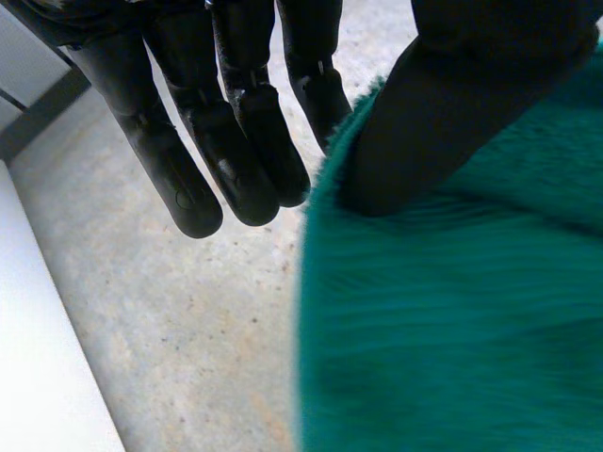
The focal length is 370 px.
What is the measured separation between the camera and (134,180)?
91.1cm

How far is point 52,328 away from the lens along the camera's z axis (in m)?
0.724

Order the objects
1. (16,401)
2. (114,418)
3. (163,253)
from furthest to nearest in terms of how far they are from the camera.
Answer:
1. (163,253)
2. (114,418)
3. (16,401)

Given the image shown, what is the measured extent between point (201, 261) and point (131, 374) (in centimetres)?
23.9

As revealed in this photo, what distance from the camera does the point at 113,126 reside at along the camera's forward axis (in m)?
1.052

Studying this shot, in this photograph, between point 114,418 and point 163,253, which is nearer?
point 114,418

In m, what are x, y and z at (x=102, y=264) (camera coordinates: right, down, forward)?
(-0.448, 0.078, 0.822)

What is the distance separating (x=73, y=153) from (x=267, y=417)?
0.937m

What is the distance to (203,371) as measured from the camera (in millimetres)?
622

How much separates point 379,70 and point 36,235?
94.3 centimetres

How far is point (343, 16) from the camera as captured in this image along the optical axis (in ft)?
2.949

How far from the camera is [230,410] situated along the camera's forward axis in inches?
22.72

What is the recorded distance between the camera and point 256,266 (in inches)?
26.56

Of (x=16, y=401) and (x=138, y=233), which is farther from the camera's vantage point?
(x=138, y=233)

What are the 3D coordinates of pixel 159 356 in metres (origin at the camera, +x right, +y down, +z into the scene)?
(-0.258, 0.230, 0.665)

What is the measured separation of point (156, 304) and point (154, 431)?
0.223 m

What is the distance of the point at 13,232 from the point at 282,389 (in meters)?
0.800

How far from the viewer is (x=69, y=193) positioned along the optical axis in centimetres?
98.6

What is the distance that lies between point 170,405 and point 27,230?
2.210 ft

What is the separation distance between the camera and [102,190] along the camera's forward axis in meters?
0.939

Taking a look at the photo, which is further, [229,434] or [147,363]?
[147,363]

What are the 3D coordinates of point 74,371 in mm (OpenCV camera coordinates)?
(-418, 262, 673)

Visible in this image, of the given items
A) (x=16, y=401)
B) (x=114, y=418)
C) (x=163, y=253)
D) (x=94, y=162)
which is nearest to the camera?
(x=16, y=401)
